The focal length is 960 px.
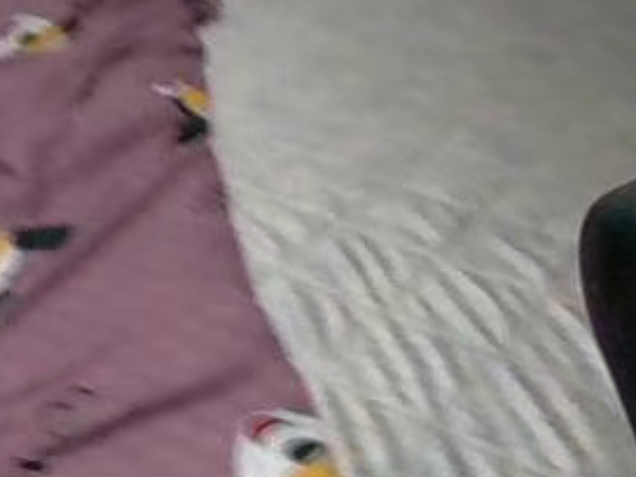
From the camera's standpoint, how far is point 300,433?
60.5 cm

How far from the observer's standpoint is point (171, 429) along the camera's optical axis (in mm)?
587

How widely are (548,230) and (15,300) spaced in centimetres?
46.1

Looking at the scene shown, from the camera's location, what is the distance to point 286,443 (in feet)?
1.947

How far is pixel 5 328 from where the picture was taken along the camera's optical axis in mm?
660

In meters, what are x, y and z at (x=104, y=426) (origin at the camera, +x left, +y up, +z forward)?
(0.131, -0.114, 0.579)

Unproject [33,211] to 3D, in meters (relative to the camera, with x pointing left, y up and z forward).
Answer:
(0.235, 0.022, 0.768)

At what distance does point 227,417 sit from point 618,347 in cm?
52.2

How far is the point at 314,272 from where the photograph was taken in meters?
0.777

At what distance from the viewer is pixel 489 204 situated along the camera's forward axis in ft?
2.915

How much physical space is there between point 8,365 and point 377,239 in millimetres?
335

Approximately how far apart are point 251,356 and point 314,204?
245 millimetres

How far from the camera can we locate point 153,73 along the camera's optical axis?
989 mm

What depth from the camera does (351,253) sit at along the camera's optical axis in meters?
0.804

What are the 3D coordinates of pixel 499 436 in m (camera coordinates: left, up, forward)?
(-0.116, -0.128, 0.645)

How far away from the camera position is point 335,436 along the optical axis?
0.631 meters
